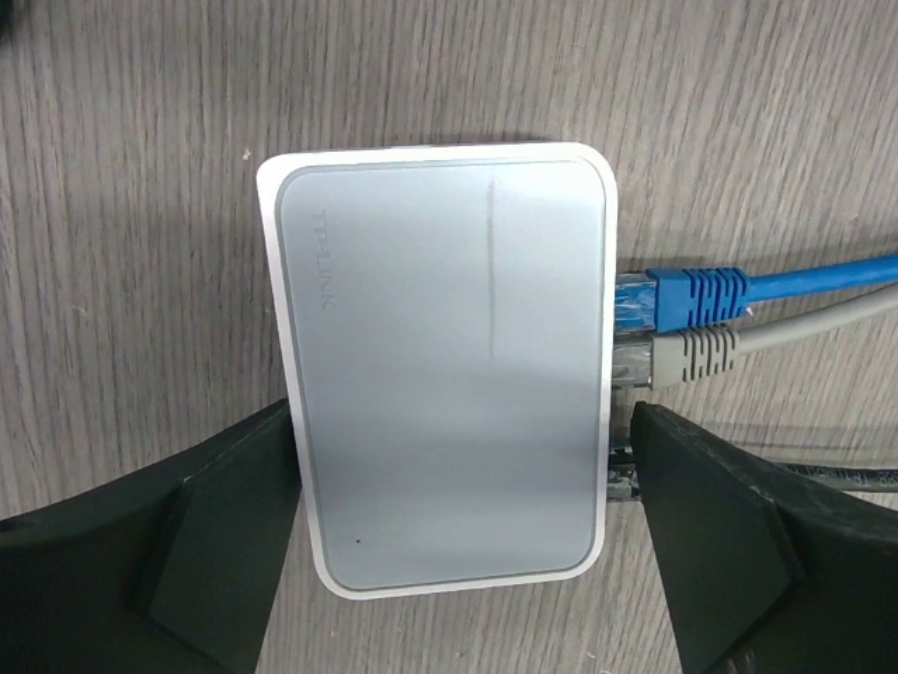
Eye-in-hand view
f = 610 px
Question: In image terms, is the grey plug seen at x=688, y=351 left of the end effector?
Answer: No.

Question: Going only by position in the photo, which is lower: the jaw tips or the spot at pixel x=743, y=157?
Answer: The jaw tips.

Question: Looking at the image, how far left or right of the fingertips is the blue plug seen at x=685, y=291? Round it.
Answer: Right: 5 cm.

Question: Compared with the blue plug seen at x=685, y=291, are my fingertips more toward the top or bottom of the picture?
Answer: Bottom.

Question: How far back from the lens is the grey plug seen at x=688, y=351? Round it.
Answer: 14 cm.

